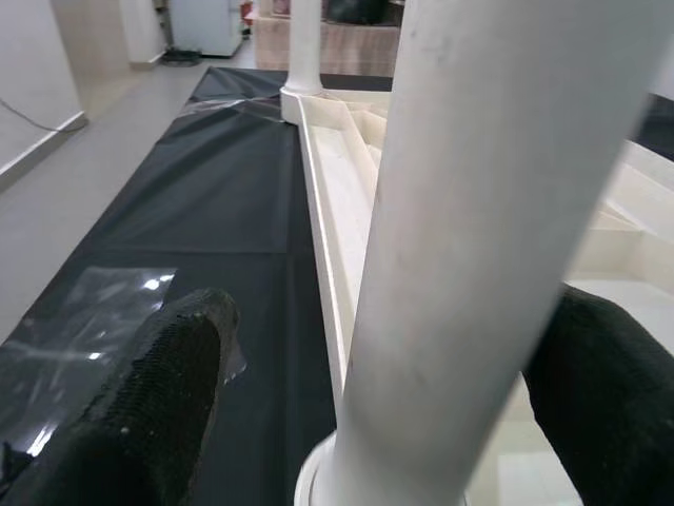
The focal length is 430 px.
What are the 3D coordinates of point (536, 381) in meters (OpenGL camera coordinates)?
(0.035, -0.023, -0.077)

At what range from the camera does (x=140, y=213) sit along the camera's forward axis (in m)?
0.325

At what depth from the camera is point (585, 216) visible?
67 millimetres

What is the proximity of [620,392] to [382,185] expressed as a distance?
49 millimetres

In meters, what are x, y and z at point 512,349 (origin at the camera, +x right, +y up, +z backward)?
(0.030, -0.017, -0.074)

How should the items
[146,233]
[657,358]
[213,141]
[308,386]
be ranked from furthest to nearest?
[213,141]
[146,233]
[308,386]
[657,358]

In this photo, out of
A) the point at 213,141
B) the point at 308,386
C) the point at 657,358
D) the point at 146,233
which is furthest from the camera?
the point at 213,141

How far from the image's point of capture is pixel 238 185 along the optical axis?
36.7 cm

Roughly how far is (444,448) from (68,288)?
251 mm

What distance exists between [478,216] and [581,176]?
0.051ft

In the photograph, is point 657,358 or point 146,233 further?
point 146,233

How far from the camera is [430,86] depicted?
0.064 metres

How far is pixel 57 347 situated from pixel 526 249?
0.237 meters

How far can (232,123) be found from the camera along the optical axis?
1.553ft

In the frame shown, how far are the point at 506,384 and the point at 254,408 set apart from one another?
0.145 metres

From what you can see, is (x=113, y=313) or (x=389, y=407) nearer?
(x=389, y=407)

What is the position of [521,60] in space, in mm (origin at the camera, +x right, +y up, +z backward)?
(24, 25, -56)

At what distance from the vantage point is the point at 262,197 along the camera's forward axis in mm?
353

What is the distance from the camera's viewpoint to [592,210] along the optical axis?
0.221 feet

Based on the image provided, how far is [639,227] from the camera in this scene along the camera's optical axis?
0.317 meters

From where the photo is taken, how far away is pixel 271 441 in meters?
0.185

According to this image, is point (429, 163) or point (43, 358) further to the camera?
point (43, 358)

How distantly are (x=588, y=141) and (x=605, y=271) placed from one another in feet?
0.966
